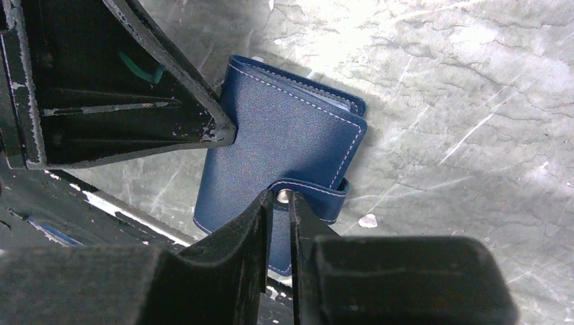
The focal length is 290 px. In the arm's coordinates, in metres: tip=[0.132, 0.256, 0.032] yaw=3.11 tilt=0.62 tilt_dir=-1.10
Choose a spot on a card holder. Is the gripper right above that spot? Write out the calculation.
Card holder: at (298, 118)
Going straight down, the gripper lands at: (297, 179)
Error right in the image: about 0.007 m
Error up in the image: about 0.040 m
Image right, in the arm's axes = (cos(yaw), sin(yaw)) = (cos(3.11), sin(3.11)) = (-1.000, 0.032)
Image up, in the arm's axes = (-sin(yaw), cos(yaw)) = (-0.032, -1.000)
Move = error right * image right + error up * image up = 0.007 * (-1.000, 0.032) + 0.040 * (-0.032, -1.000) = (-0.008, -0.040) m
Target = tip + move = (0.132, 0.256) + (-0.008, -0.040) = (0.124, 0.216) m
Length of the move = sqrt((-0.008)^2 + (-0.040)^2) = 0.041 m
Lined up (within 0.02 m)? 0.041 >= 0.02, so no
